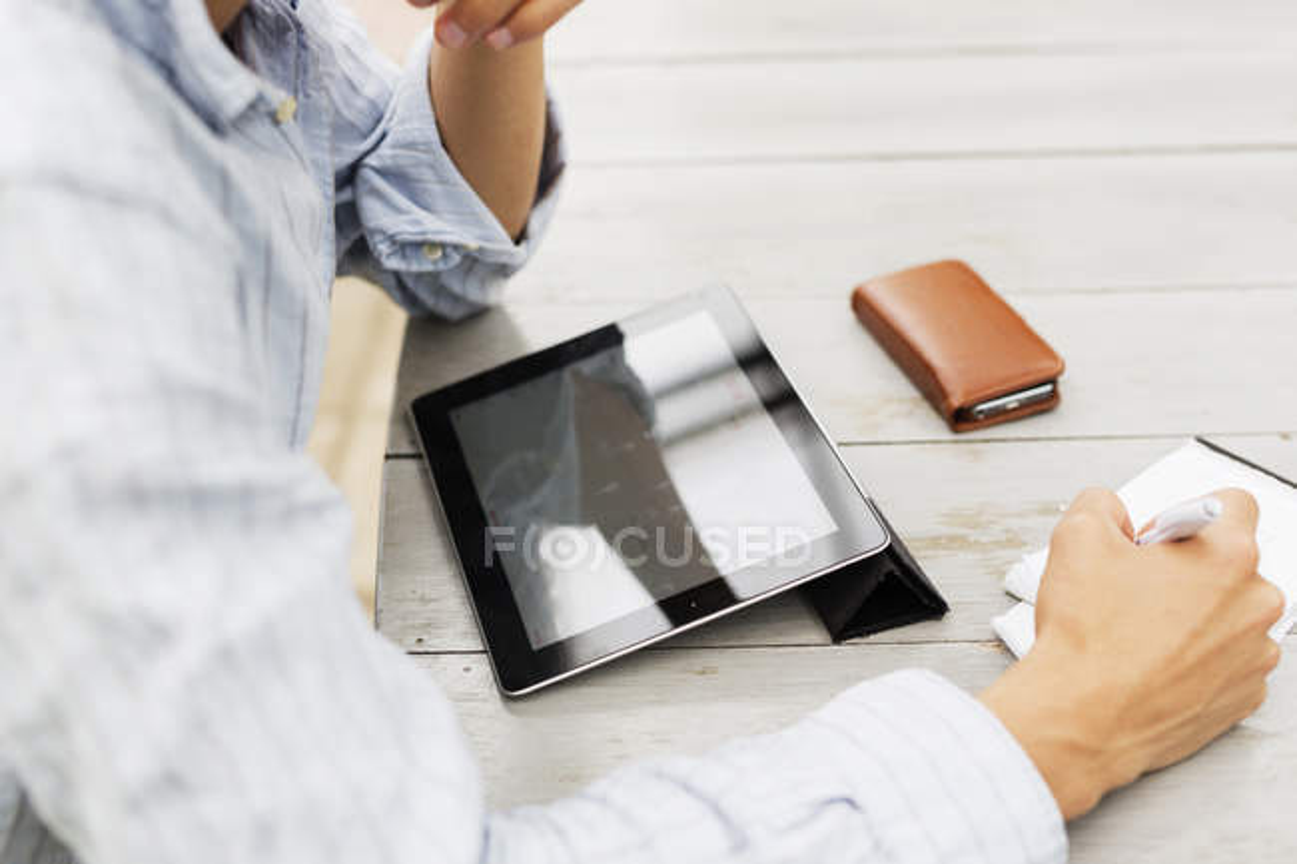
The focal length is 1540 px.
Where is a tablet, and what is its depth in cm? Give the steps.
Pixel: (633, 489)
Edges: (449, 529), (829, 441)
Size in pixels = sqrt((829 - 449)^2 + (529 - 441)^2) = 390 px
Physical size: about 18.6 cm
Distance from the camera = focal length * physical size / size in pixels = 1540 * 18.6 / 390 = 73.4 cm
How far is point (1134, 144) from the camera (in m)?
0.918
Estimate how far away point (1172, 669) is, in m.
0.638
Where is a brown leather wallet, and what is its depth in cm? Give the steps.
Pixel: (958, 342)
Edges: (864, 282), (1050, 408)
Size in pixels = sqrt((1050 - 864)^2 + (408 - 282)^2) = 225 px
Physical size: about 11.4 cm
Distance from the camera = focal length * physical size / size in pixels = 1540 * 11.4 / 225 = 78.0 cm
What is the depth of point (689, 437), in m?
0.750
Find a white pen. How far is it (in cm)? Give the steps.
Pixel: (1182, 521)
Edges: (1136, 541), (1220, 503)
Size in pixels = sqrt((1220 - 1136)^2 + (541 - 503)^2) = 92 px
Physical size: about 3.9 cm
Distance from the camera = focal length * physical size / size in pixels = 1540 * 3.9 / 92 = 65.3 cm
